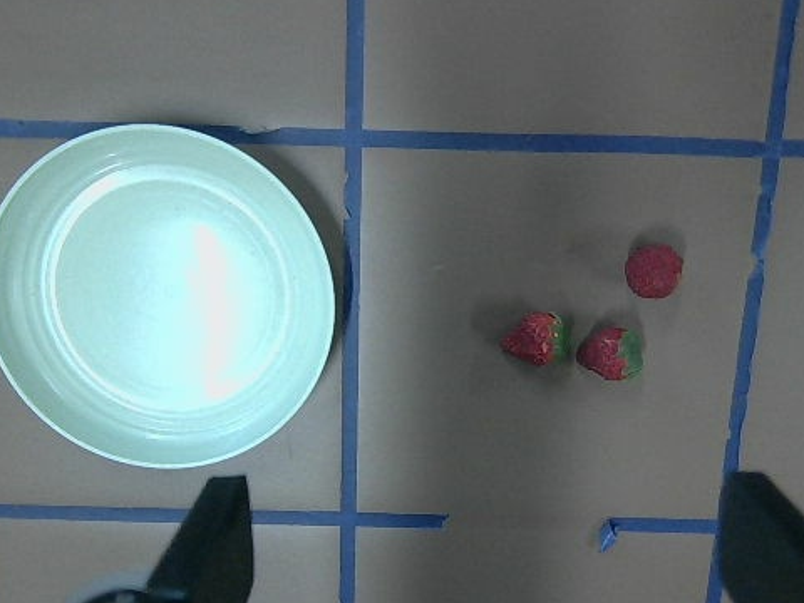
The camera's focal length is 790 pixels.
Query: distance from fingertips to the plate at (158, 295)?
A) 340mm
B) 632mm
Result: A) 340mm
Query: How far across, left or right, is the strawberry at (538, 337) from the jaws?
A) 44mm left
B) 44mm right
Result: B) 44mm right
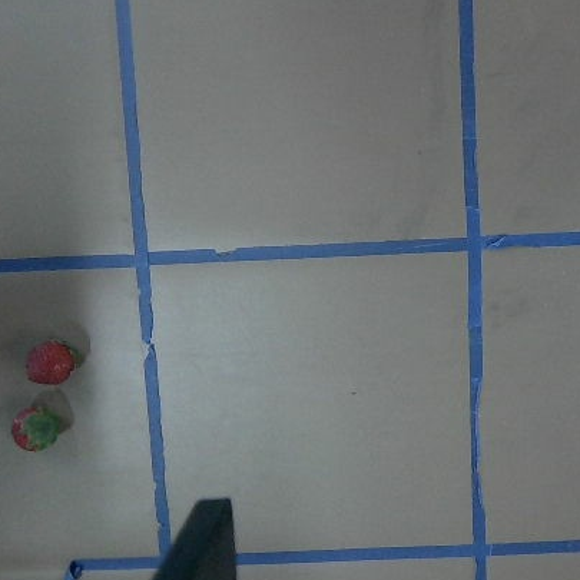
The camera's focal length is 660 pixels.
Query: distance from fingertips to the strawberry at (53, 361)?
A) 391mm
B) 214mm
Result: A) 391mm
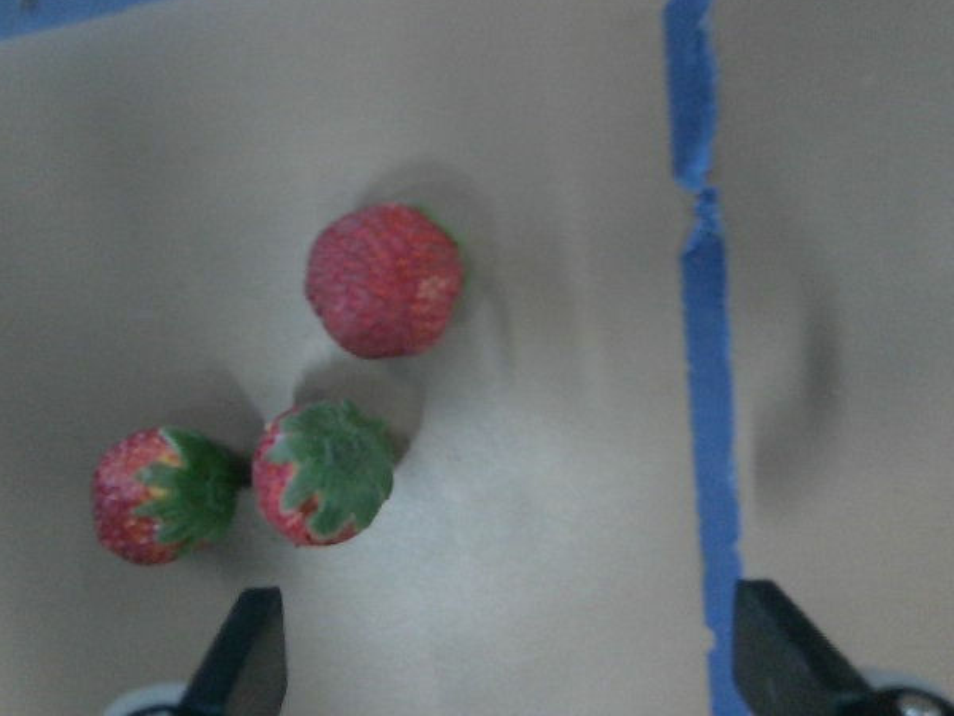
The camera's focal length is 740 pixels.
Query: distance from fingertips to the strawberry at (383, 285)?
A) 76mm
B) 135mm
Result: A) 76mm
